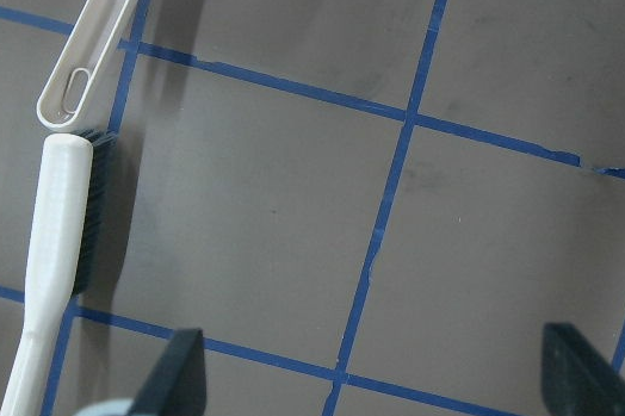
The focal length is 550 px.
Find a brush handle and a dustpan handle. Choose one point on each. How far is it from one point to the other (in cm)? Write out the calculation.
Brush handle: pixel (68, 153), depth ≈ 42.3 cm
Dustpan handle: pixel (107, 10), depth ≈ 40.5 cm
Offset across the image ≈ 11.2 cm
Depth offset = 42.3 − 40.5 = 1.8 cm
Total distance = √(offset across the image² + depth offset²) = √(11.2² + 1.8²) = 11.3 cm
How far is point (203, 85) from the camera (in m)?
0.48
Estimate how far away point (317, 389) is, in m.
0.50
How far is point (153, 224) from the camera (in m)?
0.49
